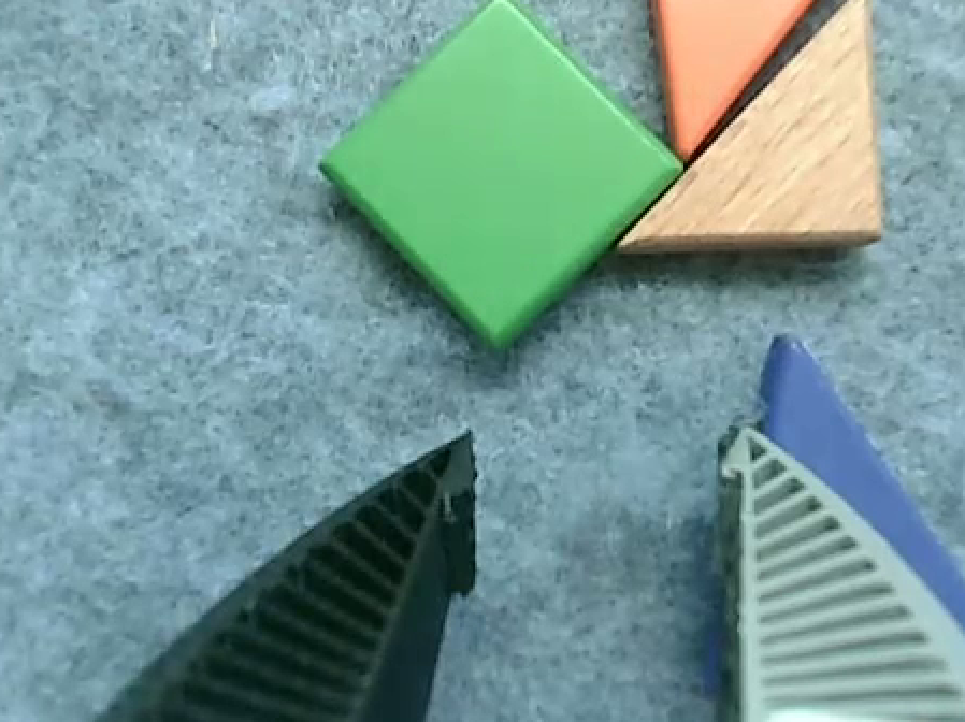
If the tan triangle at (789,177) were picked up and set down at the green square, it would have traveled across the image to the left.
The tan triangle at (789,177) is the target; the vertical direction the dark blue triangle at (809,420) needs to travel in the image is up.
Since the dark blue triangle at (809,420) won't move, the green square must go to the right in the image to meet it.
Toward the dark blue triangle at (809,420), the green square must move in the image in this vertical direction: down.
